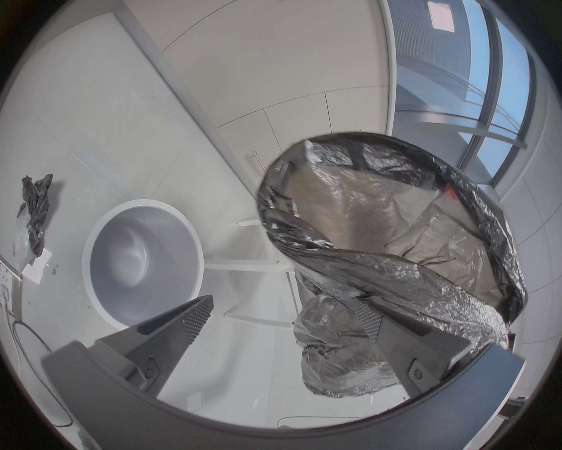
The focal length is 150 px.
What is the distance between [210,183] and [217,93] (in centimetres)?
38.3

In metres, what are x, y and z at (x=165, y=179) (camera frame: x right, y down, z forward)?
(-0.405, -0.163, 0.442)

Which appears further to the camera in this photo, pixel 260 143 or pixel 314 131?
pixel 260 143

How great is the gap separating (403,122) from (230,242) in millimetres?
1412

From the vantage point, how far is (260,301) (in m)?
1.010

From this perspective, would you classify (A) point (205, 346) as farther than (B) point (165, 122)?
Yes

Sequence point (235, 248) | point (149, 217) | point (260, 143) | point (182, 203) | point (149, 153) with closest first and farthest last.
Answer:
point (149, 217), point (149, 153), point (182, 203), point (260, 143), point (235, 248)

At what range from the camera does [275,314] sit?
1230 mm

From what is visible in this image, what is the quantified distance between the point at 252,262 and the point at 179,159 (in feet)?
1.582

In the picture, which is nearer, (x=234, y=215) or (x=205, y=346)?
(x=205, y=346)

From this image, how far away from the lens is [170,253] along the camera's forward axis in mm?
331

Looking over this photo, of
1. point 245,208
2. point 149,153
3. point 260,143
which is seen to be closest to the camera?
point 149,153

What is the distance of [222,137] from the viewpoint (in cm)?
57.8

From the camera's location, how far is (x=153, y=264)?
1.156ft

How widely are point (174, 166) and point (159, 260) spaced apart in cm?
34.7

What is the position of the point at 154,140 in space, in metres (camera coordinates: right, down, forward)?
(-0.436, -0.294, 0.384)

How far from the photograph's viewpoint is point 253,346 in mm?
854

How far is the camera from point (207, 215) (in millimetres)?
639

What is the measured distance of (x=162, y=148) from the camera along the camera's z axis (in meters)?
0.421

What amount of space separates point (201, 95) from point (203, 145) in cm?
23.7

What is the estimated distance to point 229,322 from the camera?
0.687 meters

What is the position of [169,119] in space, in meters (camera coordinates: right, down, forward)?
(-0.428, -0.410, 0.427)

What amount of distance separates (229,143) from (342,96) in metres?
0.493
